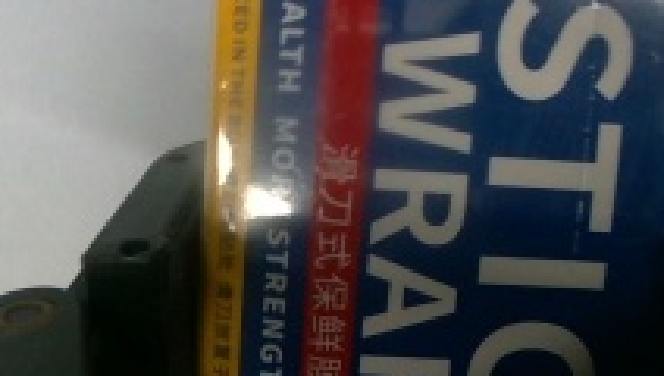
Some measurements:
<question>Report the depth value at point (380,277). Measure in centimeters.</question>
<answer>about 6 cm</answer>
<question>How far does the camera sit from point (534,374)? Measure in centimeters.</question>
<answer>about 6 cm</answer>
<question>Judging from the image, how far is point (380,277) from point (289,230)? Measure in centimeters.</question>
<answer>about 1 cm</answer>
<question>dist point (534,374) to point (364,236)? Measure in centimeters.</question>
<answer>about 2 cm</answer>
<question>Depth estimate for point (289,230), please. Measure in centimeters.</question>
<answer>about 6 cm</answer>
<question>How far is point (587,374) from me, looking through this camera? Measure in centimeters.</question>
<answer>about 6 cm</answer>
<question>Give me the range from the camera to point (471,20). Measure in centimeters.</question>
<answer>about 6 cm</answer>
